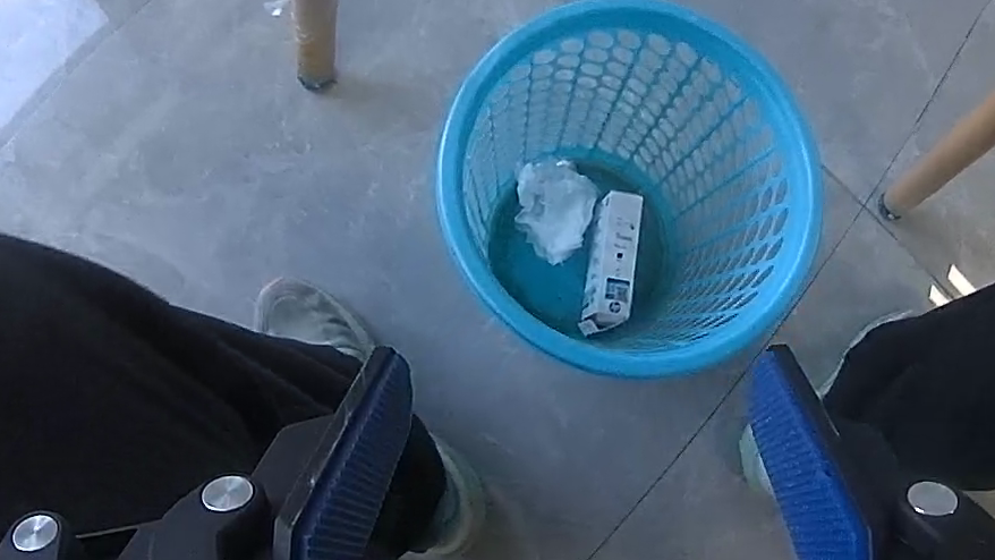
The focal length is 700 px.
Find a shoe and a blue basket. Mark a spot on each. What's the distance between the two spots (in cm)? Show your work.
Shoe: at (295, 310), depth ≈ 58.2 cm
Blue basket: at (660, 104), depth ≈ 60.1 cm
Difference in the image plane ≈ 37.3 cm
Depth difference = 60.1 − 58.2 = 1.9 cm
Total distance = √(difference in the image plane² + depth difference²) = √(37.3² + 1.9²) = 37.3 cm
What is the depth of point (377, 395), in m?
0.102
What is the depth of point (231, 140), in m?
0.667
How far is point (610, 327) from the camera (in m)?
0.619
